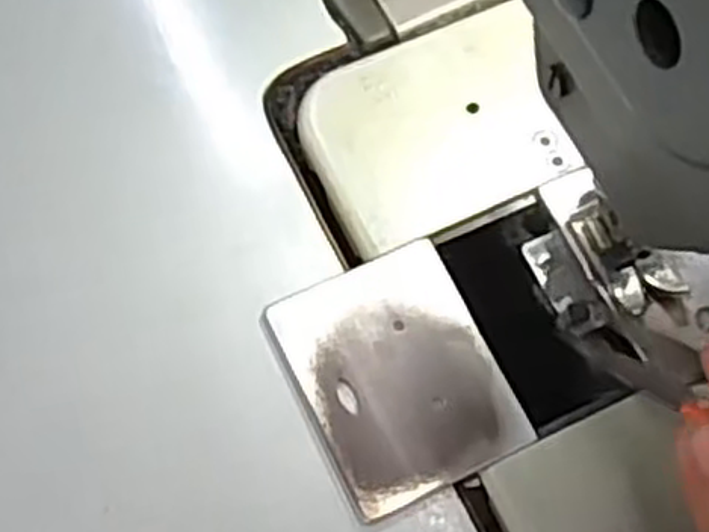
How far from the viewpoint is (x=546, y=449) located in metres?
0.265

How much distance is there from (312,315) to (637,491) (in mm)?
95

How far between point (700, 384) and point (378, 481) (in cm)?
8.2

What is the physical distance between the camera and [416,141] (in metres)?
0.300

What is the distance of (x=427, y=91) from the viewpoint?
306mm

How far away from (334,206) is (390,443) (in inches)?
2.79

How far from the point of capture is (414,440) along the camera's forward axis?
264 mm

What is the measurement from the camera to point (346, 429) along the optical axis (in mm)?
266

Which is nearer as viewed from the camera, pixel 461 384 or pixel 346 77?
pixel 461 384

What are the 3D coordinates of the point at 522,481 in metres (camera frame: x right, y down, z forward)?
(0.042, 0.054, 0.260)

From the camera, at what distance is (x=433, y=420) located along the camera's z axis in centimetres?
26.7

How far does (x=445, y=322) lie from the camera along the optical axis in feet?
0.905

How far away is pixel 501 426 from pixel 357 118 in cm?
10.0

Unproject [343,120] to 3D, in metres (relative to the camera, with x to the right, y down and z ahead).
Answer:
(-0.003, -0.043, 0.304)

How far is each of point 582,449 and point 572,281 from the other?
4.6 cm

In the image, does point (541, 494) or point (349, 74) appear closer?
point (541, 494)

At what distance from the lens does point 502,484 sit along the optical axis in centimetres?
26.0

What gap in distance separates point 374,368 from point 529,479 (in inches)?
1.93

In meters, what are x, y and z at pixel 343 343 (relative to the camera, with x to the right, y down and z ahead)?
(-0.003, 0.021, 0.274)

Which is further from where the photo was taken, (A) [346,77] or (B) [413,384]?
(A) [346,77]

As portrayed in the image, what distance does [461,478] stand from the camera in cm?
26.2
